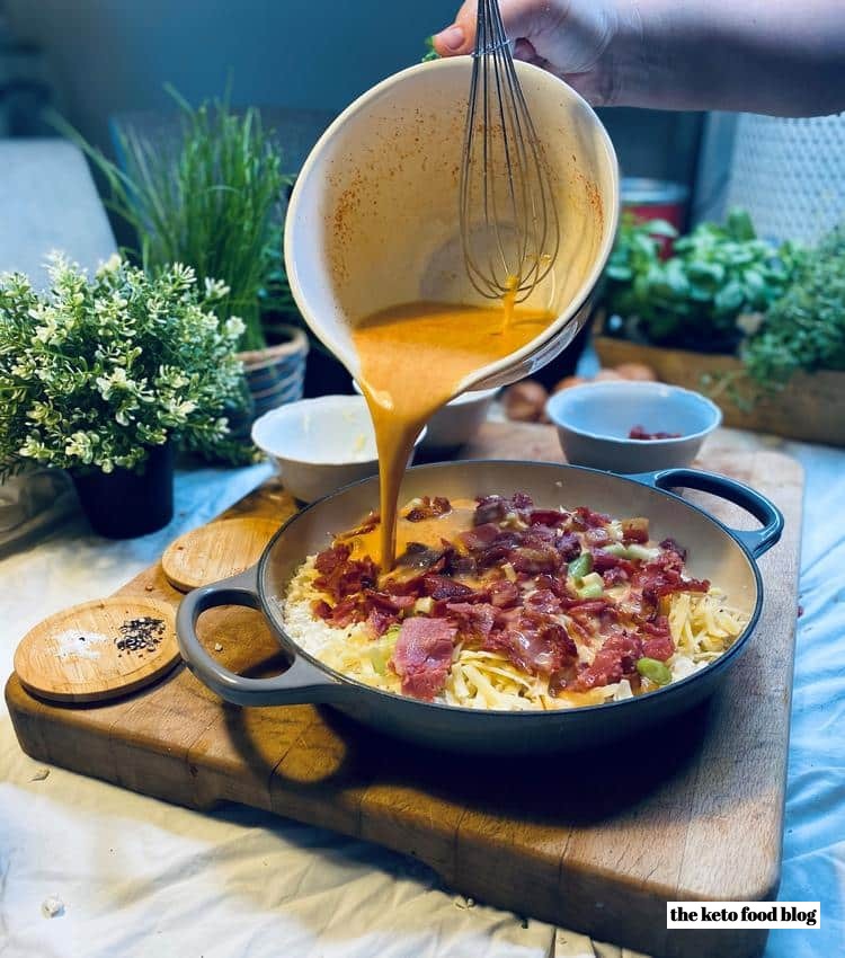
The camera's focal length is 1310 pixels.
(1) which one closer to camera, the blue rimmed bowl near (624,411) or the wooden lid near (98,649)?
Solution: the wooden lid
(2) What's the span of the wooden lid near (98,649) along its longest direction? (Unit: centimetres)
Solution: 9.2 centimeters
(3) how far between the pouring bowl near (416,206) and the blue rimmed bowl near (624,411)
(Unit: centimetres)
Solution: 28.0 centimeters
